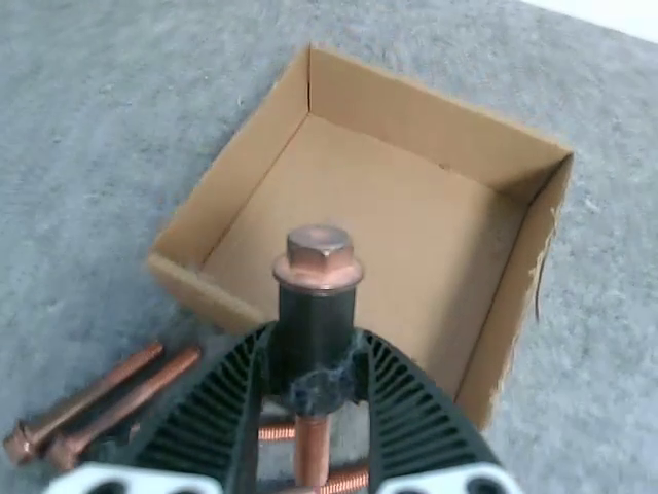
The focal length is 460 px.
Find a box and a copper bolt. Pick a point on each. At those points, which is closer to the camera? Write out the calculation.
Box: pixel (446, 195), depth ≈ 27.9 cm
Copper bolt: pixel (65, 450), depth ≈ 20.0 cm
Depths: 20.0 < 27.9
Closer to the camera: copper bolt
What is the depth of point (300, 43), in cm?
33.0
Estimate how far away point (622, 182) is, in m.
0.290
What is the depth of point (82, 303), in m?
0.243
